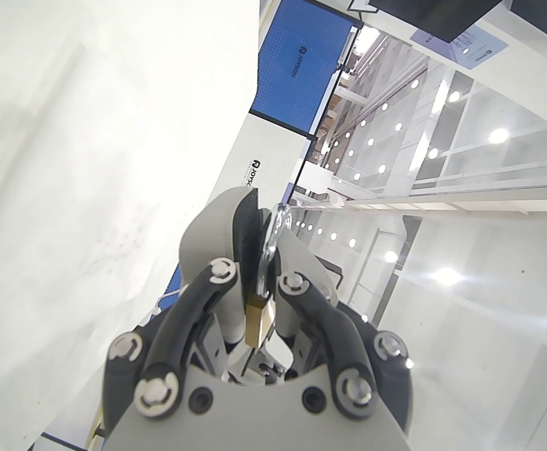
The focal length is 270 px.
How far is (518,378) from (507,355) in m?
0.420

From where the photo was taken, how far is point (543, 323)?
4663mm

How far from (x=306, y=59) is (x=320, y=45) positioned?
24.1 cm

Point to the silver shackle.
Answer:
(275, 237)

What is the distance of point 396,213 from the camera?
8.078m

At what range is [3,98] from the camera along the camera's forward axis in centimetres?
9.1

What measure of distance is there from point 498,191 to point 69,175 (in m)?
7.161

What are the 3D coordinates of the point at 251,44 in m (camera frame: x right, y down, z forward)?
(-0.035, -0.288, 0.409)

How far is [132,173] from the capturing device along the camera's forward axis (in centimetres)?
22.0

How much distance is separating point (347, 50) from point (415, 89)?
5.990 meters

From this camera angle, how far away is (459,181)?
6.375 metres

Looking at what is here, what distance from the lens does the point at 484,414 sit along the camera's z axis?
5.096 metres

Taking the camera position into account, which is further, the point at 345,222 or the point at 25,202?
the point at 345,222

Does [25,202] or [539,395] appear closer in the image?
[25,202]

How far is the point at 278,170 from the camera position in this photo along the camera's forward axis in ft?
10.978

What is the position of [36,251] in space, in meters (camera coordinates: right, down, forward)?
(-0.139, 0.016, 0.148)

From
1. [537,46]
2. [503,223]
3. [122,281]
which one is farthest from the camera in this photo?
[503,223]

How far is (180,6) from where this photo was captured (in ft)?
0.573
